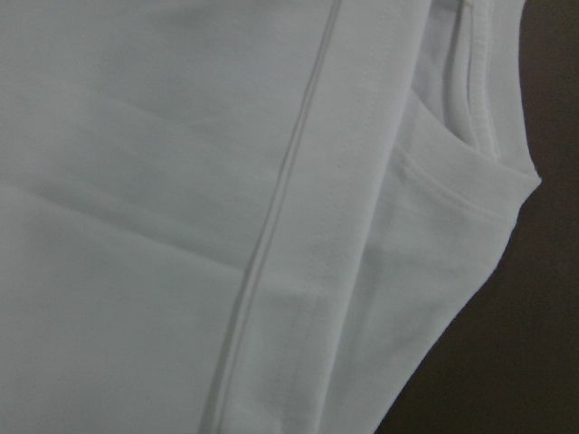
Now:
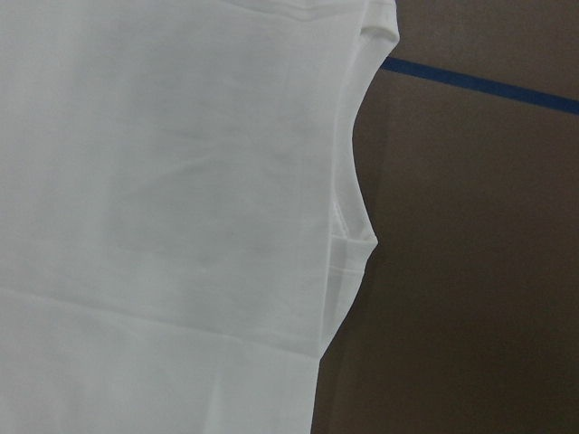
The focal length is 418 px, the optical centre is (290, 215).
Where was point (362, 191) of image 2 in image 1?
[524, 102]
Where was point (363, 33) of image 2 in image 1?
out of view
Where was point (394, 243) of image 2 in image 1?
[554, 189]
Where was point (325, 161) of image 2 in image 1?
[482, 43]
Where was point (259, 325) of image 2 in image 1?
[350, 281]
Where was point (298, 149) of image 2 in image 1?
[447, 14]
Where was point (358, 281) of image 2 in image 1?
[504, 235]
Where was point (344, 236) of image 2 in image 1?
[494, 163]
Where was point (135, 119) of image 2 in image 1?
out of view
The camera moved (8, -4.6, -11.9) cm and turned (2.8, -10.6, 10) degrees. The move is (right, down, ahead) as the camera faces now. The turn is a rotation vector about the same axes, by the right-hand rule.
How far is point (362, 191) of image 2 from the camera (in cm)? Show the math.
Same point in image 1: (524, 102)
Lens distortion: small
Corrected for the turn = (524, 102) rotated by (-2.8, 10.6, -10) degrees = (608, 60)
Parallax in x = 608 - 362 = 246 px
Pixels from centre = 608 - 290 = 318 px
Depth = (focal length * move right - pixels from centre * move ahead) / parallax = (418 * 8 - 318 * (-11.9)) / 246 = (3344 - (-3784.2)) / 246 = 7128.2 / 246 = 29.0 cm
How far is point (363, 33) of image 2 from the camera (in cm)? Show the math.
Same point in image 1: out of view, so can't triangulate
Depth by eye ≈ 29.8 cm
